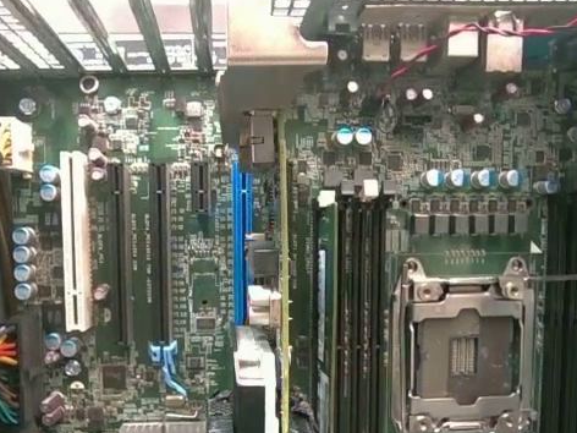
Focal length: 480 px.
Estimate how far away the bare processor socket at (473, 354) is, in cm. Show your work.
Real span ≈ 7.5 cm
Opposite edges: (391, 354), (531, 354)
Span in the image = 531 - 391 = 140 px
Distance = focal length * real span / span in the image = 480 * 7.5 / 140 = 25.7 cm
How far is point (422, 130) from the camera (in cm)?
24.3
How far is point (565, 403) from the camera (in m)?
0.253
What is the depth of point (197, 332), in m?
0.247
